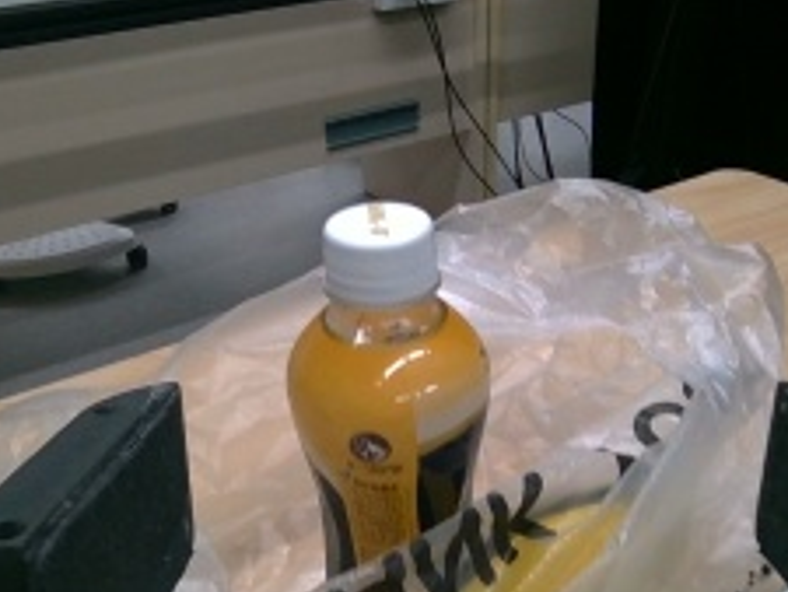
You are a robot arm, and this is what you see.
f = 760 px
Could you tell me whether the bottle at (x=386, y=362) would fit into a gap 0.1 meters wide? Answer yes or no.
yes
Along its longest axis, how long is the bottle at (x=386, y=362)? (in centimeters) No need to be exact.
approximately 9 centimeters
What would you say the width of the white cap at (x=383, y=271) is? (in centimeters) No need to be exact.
approximately 3 centimeters
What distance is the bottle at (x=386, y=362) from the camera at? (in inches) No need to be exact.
approximately 8 inches
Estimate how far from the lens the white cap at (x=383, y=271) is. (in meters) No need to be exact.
approximately 0.19 meters
